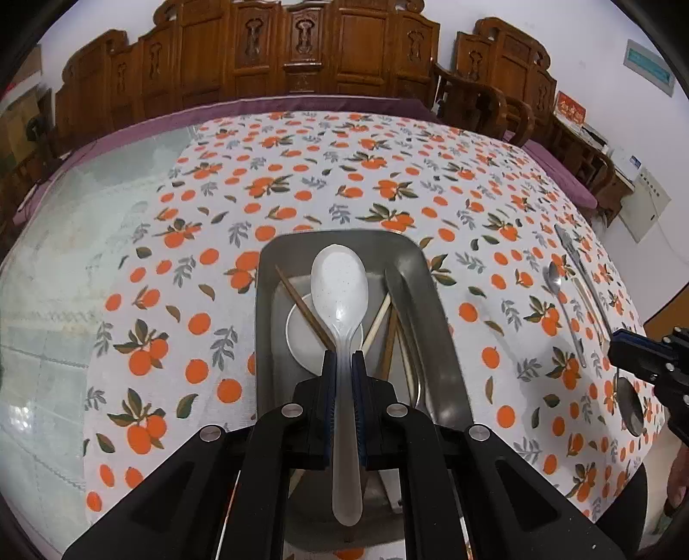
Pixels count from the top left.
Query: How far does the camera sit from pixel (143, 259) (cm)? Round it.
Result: Pixel (143, 259) sits about 23 centimetres away.
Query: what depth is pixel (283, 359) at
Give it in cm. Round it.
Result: It's about 19 centimetres away.
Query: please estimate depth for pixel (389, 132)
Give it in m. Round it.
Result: It's roughly 0.45 metres from the lens.
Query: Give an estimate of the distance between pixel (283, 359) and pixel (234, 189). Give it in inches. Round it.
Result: Approximately 9 inches.
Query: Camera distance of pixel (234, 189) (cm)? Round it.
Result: That's 30 centimetres.
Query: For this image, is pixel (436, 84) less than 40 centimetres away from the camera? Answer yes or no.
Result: No.
